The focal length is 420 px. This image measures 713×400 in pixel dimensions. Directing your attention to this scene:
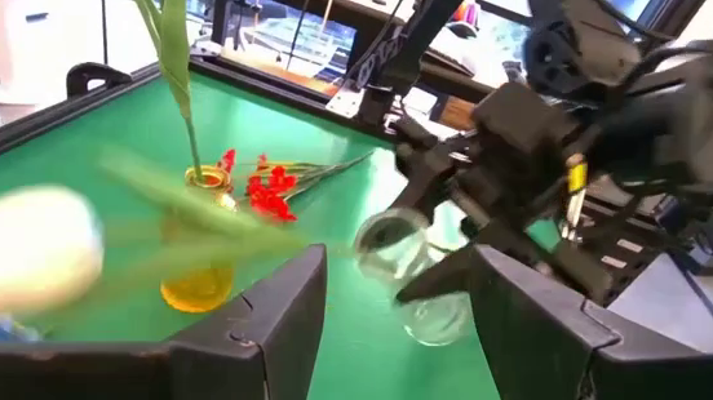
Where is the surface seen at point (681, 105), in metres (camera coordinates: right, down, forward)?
(0.174, -0.051, 0.220)

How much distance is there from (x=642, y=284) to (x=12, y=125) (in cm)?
265.5

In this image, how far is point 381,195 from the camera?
64.7 centimetres

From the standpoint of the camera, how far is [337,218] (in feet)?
1.864

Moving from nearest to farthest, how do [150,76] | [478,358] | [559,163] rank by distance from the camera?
1. [559,163]
2. [478,358]
3. [150,76]

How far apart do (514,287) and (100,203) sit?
49.2 cm

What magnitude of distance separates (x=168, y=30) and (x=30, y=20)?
350.4 cm

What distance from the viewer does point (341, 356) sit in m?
0.401

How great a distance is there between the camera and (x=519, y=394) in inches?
3.12

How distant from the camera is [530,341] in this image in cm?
7.5

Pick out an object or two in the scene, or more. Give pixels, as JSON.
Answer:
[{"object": "bud", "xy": [20, 249]}]

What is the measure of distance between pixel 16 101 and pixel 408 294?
257.2cm

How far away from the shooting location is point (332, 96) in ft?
2.827

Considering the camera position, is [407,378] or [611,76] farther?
[407,378]

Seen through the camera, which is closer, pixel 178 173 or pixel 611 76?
pixel 611 76

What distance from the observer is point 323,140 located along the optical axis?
2.409 ft

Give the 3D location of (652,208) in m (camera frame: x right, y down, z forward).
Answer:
(0.609, 0.017, 0.847)

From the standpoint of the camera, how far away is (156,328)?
0.366 metres
